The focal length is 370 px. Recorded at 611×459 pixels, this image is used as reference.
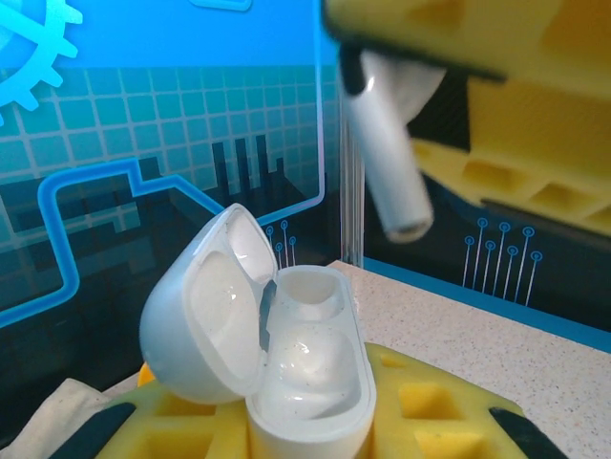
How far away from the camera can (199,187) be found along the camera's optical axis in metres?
0.554

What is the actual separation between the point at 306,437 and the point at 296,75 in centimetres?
66.7

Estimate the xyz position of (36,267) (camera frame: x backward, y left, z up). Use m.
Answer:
(-0.418, 0.306, -0.043)

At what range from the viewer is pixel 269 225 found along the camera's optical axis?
0.676m

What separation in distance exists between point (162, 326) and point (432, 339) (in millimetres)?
579

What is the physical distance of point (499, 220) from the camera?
63.5 cm

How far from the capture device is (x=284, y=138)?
2.159 feet

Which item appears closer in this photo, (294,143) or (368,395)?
(368,395)

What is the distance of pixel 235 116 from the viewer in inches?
22.65

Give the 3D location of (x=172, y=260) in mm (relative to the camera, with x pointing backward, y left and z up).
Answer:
(-546, 196, -46)

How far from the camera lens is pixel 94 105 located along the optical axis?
43.0cm

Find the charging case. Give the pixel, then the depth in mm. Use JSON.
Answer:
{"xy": [305, 383], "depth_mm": 64}

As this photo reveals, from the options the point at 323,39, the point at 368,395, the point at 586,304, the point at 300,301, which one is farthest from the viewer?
the point at 323,39

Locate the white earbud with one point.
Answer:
[387,143]

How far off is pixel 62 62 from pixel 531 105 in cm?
48.3

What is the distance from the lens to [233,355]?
0.057 metres

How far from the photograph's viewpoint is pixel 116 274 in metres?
0.487

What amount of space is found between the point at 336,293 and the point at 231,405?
0.127 ft

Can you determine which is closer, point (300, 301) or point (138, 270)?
point (300, 301)
